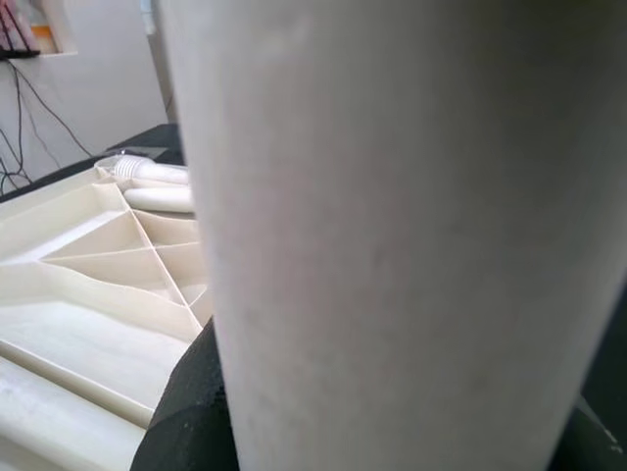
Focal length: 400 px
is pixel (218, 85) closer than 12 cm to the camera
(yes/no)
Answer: Yes
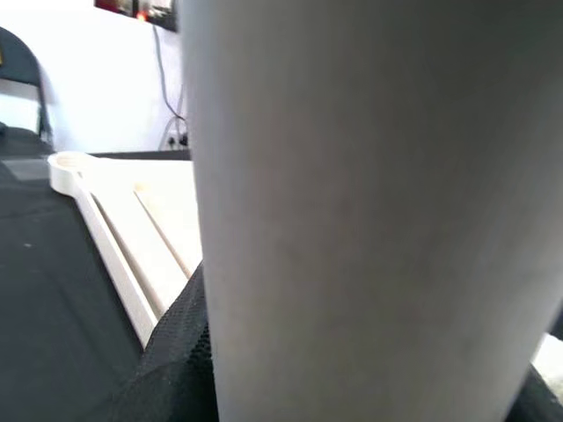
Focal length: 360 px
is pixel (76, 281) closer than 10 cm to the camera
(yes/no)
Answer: No
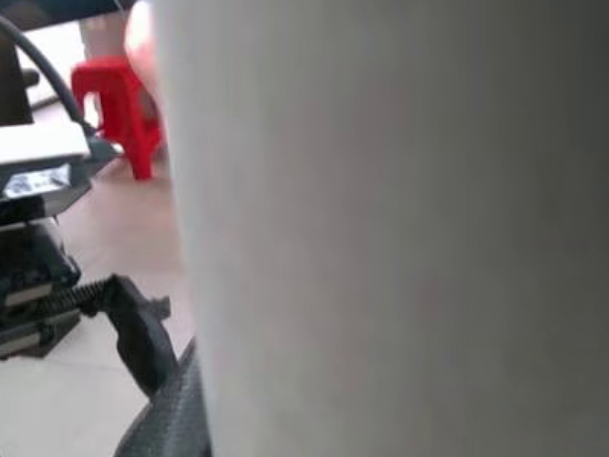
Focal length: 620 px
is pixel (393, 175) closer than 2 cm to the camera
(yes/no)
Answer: No
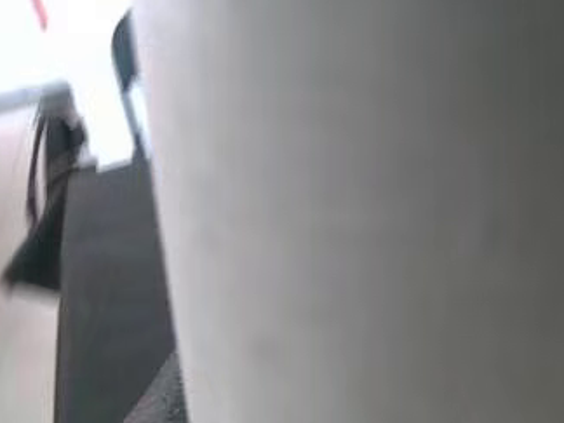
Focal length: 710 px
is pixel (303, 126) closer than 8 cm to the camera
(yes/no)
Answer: Yes
